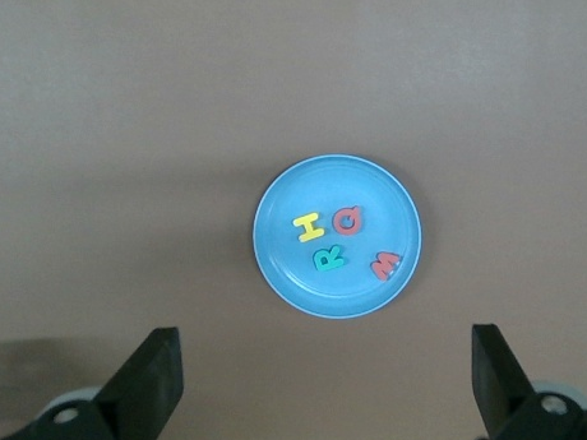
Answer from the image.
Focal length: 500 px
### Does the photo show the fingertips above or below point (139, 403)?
above

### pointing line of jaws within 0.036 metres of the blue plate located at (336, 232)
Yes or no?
no

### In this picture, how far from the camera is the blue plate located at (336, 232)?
0.597 metres

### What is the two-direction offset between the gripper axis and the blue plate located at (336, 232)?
left by 0.014 metres and down by 0.087 metres

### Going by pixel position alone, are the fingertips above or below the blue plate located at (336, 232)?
below

